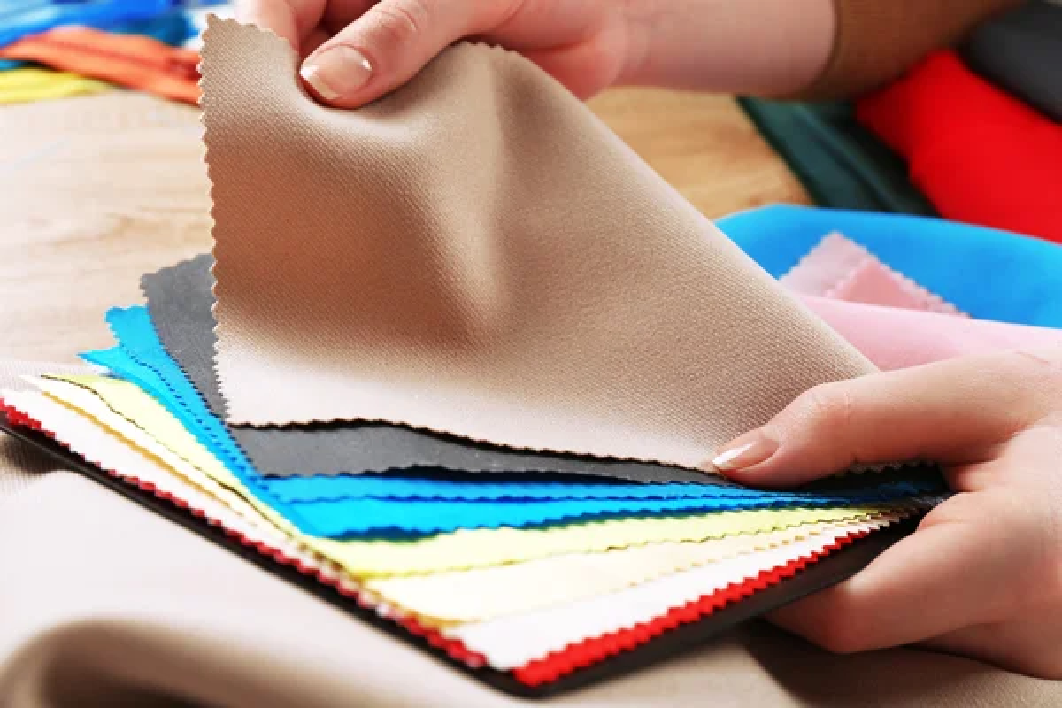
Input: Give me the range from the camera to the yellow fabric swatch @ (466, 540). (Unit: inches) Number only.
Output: 12.6
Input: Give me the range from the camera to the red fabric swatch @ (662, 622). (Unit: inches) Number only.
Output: 12.4
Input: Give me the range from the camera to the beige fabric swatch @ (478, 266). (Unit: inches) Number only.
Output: 15.6
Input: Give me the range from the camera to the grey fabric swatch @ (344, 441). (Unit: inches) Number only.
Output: 13.2
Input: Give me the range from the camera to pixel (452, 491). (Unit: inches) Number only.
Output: 13.0
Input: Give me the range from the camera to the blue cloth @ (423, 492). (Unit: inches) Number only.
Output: 12.8
